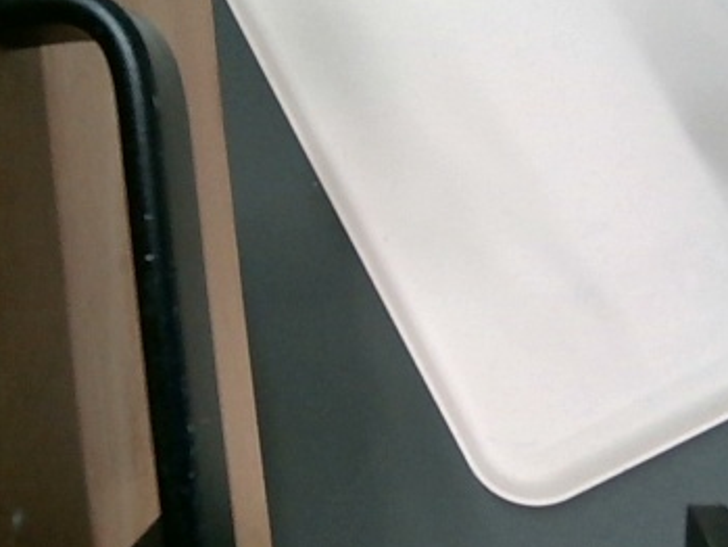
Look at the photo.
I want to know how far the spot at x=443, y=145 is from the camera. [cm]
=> Roughly 38.9 centimeters from the viewpoint.
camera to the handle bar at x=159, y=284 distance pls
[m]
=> The depth is 0.132 meters.
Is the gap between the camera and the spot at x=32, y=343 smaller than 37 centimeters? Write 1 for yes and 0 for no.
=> 1
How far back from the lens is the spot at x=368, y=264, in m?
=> It's about 0.401 meters away.
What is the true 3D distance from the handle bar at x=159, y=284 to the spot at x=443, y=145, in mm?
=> Approximately 274 millimeters.
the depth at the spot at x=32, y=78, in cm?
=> The spot at x=32, y=78 sits about 16.4 centimeters away.
